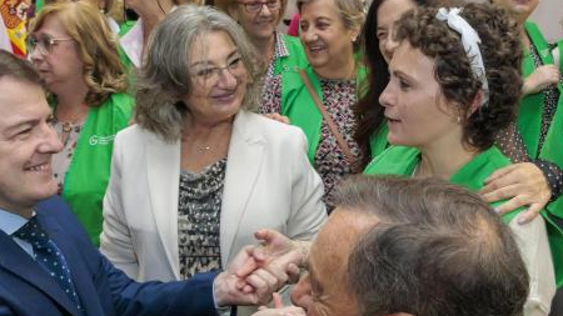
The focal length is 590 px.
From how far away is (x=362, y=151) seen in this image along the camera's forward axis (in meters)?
2.48

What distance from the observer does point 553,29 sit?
5775 mm

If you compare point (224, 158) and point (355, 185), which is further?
point (224, 158)

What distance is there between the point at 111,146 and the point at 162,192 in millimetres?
578

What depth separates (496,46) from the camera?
1.58m

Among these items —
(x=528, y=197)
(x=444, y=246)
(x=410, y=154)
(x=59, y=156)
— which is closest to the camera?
(x=444, y=246)

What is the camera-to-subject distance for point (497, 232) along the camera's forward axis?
40.9 inches

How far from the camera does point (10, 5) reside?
18.4ft

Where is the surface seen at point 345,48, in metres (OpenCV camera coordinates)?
(0.30, -0.51, 2.75)

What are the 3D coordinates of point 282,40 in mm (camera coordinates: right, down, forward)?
(2, -651, 3289)

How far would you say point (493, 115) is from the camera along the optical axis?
164 cm

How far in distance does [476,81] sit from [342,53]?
1209 mm

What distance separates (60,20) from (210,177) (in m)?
1.01

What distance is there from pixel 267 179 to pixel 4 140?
899 millimetres

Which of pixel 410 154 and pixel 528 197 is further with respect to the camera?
pixel 410 154

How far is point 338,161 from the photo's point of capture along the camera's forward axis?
2.53 m

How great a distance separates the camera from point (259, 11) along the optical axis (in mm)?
3184

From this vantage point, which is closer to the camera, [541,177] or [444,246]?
[444,246]

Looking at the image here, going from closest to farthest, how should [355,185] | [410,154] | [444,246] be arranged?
[444,246] → [355,185] → [410,154]

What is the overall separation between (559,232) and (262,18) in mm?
2060

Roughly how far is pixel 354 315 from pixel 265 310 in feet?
1.63

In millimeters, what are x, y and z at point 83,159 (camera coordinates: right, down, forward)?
(-824, 5, 2434)

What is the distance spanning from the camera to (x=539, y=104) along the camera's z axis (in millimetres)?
3032
